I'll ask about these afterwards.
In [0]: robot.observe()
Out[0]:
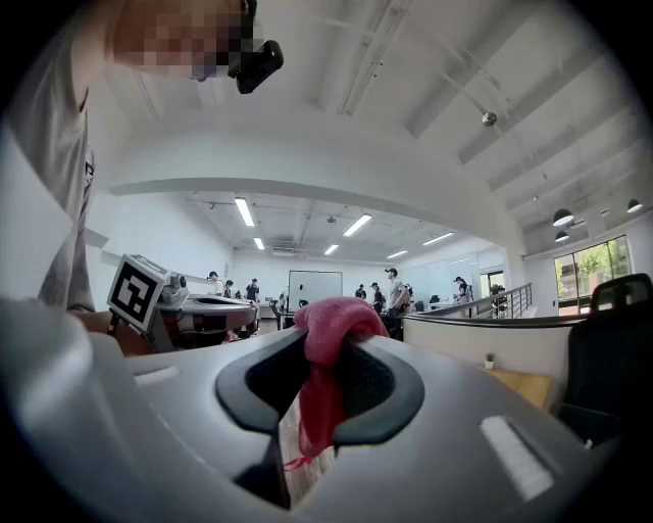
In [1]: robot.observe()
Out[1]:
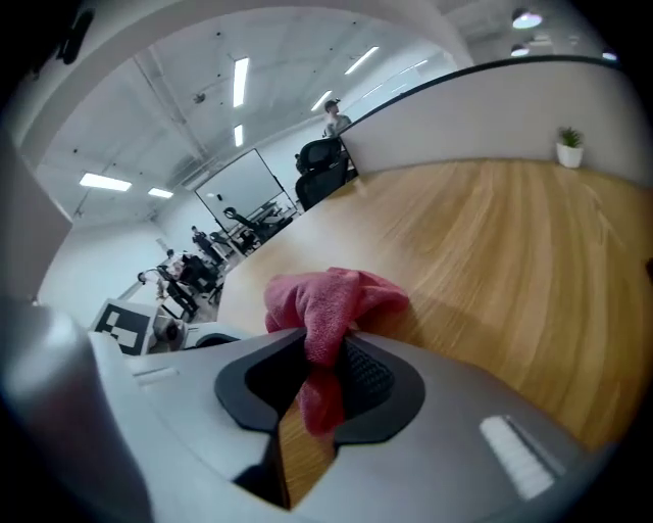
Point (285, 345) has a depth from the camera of 0.08 meters.
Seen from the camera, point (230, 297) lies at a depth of 0.39 meters.
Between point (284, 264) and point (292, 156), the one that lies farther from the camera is point (292, 156).
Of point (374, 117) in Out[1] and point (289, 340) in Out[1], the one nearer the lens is point (289, 340) in Out[1].
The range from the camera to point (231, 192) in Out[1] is 2.15 meters.
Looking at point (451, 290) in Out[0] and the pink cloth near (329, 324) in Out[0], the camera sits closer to the pink cloth near (329, 324) in Out[0].
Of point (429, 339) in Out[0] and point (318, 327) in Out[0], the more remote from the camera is point (429, 339) in Out[0].
